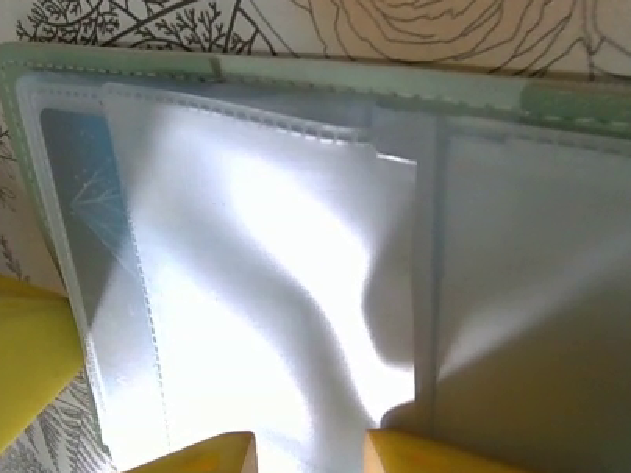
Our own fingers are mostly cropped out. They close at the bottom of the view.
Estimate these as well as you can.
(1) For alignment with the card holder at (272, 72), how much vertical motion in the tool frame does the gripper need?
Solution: 55 mm up
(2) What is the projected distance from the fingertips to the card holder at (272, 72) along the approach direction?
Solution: approx. 17 mm
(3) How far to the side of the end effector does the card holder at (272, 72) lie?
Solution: 6 mm left
